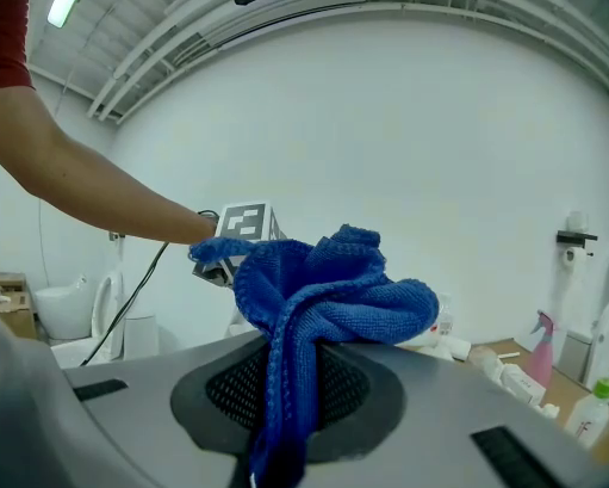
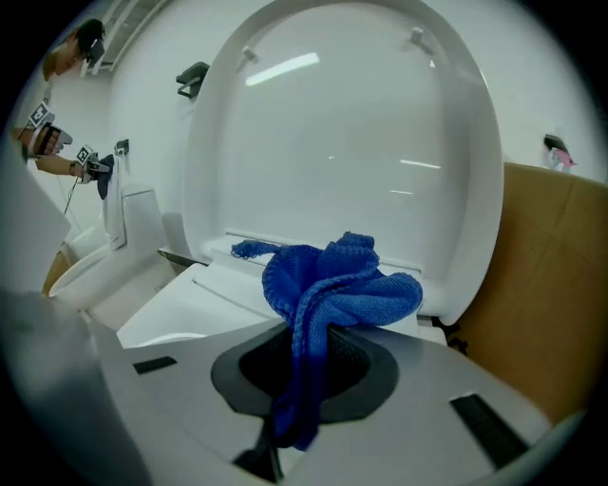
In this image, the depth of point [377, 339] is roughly 64 mm.
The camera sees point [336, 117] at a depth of 138 mm.
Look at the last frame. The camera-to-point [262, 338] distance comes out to 66 mm.
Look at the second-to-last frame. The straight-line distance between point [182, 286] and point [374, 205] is 1095 mm.
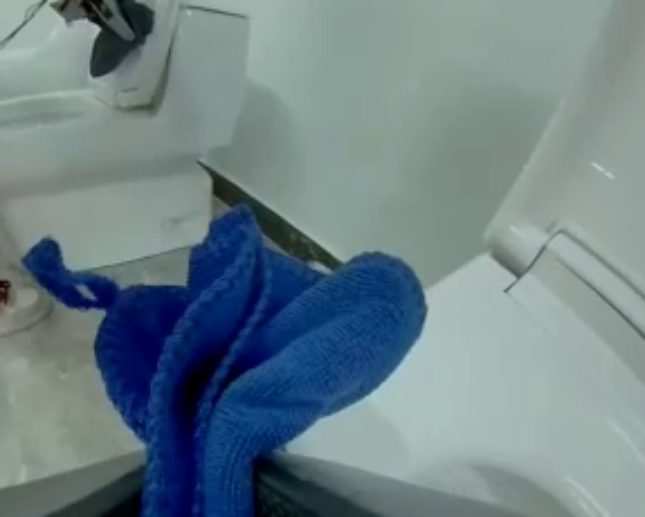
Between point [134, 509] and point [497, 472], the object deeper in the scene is point [497, 472].
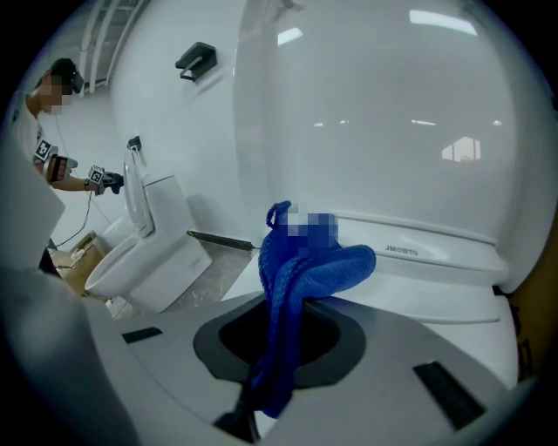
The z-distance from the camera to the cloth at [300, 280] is 86 mm.
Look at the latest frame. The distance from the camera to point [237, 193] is 655 mm.
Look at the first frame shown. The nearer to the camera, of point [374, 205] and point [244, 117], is point [374, 205].
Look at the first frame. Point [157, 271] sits 994 mm from the camera.
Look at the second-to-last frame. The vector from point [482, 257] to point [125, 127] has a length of 709 mm.
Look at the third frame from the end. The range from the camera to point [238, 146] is 186 mm.
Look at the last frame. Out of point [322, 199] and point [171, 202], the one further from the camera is point [171, 202].
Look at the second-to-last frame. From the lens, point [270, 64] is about 873 mm away.
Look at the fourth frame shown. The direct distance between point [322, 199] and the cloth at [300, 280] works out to 111 mm.
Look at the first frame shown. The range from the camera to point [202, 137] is 964 mm.
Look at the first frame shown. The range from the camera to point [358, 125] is 699 mm.
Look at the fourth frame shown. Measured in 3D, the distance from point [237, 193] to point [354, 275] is 669 mm.
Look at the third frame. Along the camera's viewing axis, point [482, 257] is 297 mm out.
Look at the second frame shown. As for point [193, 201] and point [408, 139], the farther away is point [193, 201].
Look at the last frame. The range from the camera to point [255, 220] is 176 mm.
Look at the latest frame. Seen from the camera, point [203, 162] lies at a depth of 631 mm.
